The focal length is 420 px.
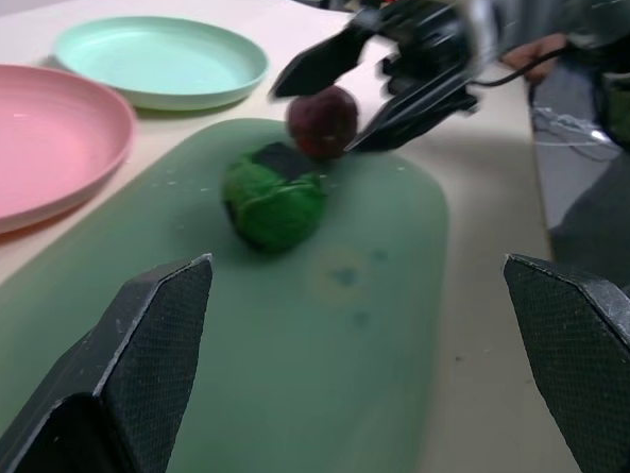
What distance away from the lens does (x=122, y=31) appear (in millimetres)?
442

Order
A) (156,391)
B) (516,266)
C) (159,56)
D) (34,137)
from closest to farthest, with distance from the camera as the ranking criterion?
(156,391) → (516,266) → (34,137) → (159,56)

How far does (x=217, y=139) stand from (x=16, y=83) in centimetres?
16.1

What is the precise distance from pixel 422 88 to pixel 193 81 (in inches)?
10.78

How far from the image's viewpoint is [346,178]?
317 mm

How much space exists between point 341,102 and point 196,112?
0.466 ft

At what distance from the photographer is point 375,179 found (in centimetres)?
32.2

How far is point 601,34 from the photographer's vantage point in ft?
0.931

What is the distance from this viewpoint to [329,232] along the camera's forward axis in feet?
0.880

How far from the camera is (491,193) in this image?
34.0 cm

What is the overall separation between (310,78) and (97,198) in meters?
0.155

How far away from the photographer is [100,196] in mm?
266

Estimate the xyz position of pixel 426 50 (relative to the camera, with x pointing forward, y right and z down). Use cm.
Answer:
(23.3, 6.3, -10.5)

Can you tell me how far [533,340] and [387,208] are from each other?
0.697ft

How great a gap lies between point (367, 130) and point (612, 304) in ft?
0.509

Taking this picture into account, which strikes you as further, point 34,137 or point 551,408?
point 34,137

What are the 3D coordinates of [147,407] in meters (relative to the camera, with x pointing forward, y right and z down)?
(0.066, -0.027, 0.027)

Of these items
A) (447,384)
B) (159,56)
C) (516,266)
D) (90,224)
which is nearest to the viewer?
(516,266)

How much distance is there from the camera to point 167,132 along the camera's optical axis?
0.335 meters

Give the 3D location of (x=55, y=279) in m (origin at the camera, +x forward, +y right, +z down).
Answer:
(0.215, -0.133, 0.022)

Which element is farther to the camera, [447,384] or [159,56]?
[159,56]

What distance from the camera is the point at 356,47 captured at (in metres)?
0.268

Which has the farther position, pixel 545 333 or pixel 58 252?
pixel 58 252
